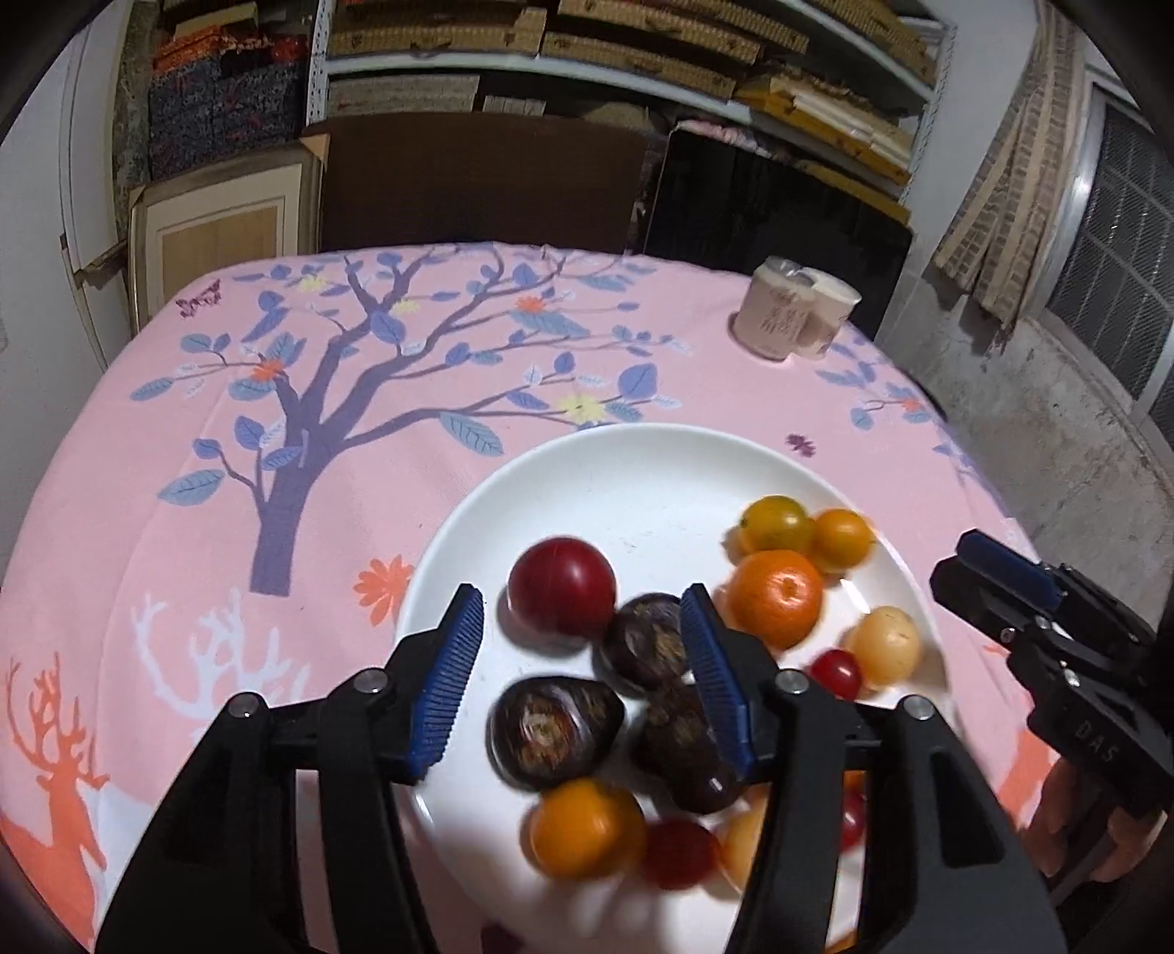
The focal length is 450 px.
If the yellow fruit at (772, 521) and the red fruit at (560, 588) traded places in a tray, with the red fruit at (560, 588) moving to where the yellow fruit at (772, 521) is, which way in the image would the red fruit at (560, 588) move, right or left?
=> Right.
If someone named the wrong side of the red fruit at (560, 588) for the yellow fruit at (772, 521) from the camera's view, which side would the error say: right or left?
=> Left.
